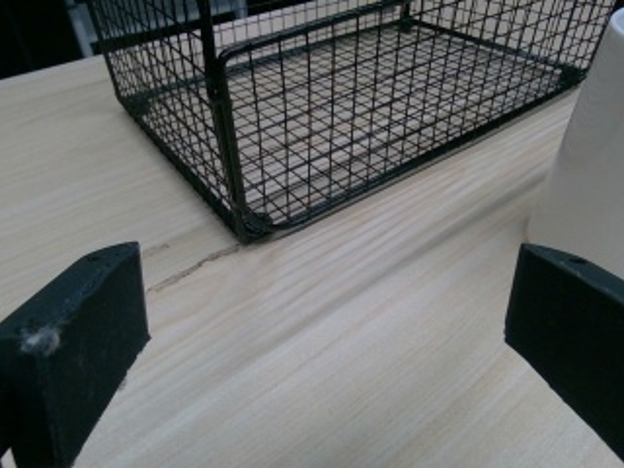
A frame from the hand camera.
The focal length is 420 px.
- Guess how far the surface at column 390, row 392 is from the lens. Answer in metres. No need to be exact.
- 0.16 metres
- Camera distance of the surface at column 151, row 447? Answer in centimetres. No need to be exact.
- 14 centimetres
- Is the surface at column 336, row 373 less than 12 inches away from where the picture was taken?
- Yes
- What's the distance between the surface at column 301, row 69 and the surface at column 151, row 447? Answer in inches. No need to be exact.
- 13 inches
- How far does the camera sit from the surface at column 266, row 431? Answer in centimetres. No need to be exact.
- 14 centimetres
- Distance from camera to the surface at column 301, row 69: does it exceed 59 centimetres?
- No
